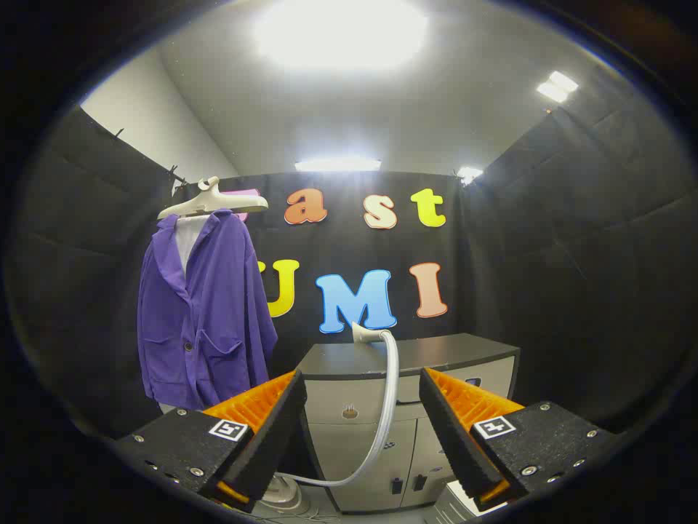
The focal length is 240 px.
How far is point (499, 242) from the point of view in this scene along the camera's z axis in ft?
3.045

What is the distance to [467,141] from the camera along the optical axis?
233.9 centimetres

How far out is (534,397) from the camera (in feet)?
1.793

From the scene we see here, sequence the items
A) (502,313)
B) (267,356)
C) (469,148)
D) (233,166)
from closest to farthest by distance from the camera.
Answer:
1. (267,356)
2. (502,313)
3. (469,148)
4. (233,166)

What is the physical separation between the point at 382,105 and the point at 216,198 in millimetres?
2167

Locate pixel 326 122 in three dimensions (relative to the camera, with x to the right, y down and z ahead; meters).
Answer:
(-0.271, -1.751, 2.184)

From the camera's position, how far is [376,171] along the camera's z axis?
1319 mm

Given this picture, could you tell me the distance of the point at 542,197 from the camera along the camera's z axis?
0.679 m

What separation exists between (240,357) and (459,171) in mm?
3689

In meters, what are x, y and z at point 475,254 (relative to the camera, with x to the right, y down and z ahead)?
(0.611, -0.048, 1.045)

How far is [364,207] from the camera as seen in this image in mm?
1222

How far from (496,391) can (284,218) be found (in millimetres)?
1192

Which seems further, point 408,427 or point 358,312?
point 358,312

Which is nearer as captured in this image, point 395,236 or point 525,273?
point 525,273

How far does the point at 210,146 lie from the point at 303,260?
7.651 ft

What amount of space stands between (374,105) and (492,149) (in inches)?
67.13

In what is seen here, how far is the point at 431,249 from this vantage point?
1.139m

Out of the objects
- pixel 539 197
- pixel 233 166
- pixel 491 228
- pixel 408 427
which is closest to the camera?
pixel 408 427

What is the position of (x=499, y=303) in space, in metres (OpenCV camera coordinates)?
(0.657, 0.202, 0.884)

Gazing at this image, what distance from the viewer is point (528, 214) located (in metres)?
0.762

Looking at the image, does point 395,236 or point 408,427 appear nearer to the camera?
point 408,427

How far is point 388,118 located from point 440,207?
1676 millimetres

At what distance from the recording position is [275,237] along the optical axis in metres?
1.137
